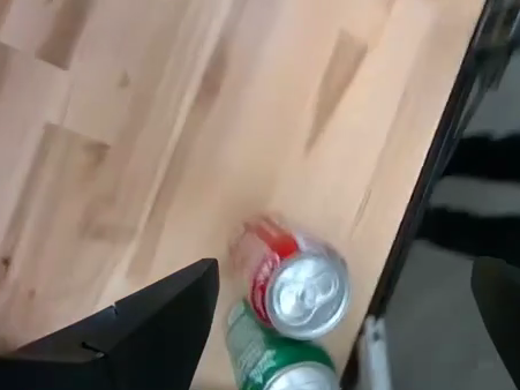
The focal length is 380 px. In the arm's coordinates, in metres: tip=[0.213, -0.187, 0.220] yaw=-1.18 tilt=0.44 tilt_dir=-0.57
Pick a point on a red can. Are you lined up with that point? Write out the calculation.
Red can: pixel (295, 283)
Where the gripper would land: (231, 209)
Error right in the image ≈ 0.018 m
Error up in the image ≈ -0.033 m
Image right, in the arm's axes = (cos(yaw), sin(yaw)) = (cos(-1.18), sin(-1.18)) = (0.381, -0.925)
Image up, in the arm's axes = (-sin(yaw), cos(yaw)) = (0.925, 0.381)
Move = error right × image right + error up × image up = 0.018 × (0.381, -0.925) + (-0.033) × (0.925, 0.381) = (-0.024, -0.029) m
Goal = tip + move = (0.213, -0.187) + (-0.024, -0.029) = (0.189, -0.216) m
Distance to move = √((-0.024)² + (-0.029)²) = 0.038 m
Lined up (within 0.02 m)? 0.038 ≥ 0.02, so no
